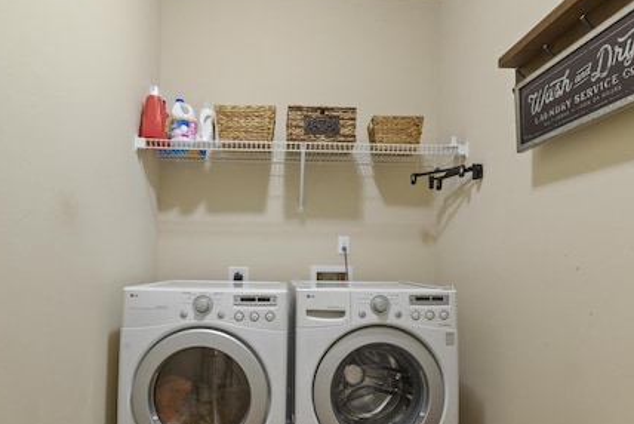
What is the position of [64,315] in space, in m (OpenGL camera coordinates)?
(-0.81, -0.33, -1.23)

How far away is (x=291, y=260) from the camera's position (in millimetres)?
2359

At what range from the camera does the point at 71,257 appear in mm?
1291

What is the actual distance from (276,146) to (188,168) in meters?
0.54

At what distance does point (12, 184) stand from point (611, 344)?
1660 millimetres

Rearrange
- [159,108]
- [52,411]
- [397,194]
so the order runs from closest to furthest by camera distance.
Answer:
[52,411]
[159,108]
[397,194]

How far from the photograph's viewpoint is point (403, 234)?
245 cm

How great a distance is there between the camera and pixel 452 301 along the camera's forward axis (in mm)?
1641

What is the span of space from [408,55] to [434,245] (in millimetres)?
1135

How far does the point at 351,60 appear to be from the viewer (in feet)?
8.33

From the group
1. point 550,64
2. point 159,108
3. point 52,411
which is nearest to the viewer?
point 52,411

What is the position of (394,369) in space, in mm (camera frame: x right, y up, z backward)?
(326, -673, -1701)

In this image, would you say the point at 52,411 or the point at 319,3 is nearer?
the point at 52,411

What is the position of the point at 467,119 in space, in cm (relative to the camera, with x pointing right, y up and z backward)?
(73, 44, -213)

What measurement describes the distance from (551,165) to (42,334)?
1697mm

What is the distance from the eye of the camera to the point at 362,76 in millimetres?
2538

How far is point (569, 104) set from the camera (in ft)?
4.25

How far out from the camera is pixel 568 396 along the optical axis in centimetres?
130

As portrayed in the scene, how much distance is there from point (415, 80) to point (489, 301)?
4.60 feet

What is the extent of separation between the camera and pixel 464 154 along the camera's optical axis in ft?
6.90

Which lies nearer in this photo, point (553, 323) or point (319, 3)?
point (553, 323)

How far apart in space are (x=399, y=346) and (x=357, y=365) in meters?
0.22
